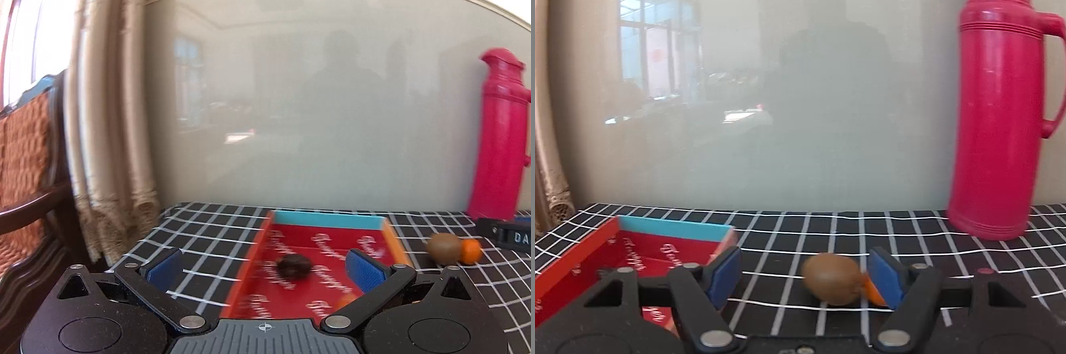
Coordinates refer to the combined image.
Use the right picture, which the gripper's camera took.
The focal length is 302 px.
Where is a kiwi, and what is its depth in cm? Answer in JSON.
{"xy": [833, 282], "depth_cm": 25.2}
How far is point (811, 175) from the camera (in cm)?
48.8
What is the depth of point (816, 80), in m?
0.439
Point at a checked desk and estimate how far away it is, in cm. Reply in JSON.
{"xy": [1015, 271], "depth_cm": 27.7}
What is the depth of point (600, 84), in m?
0.482
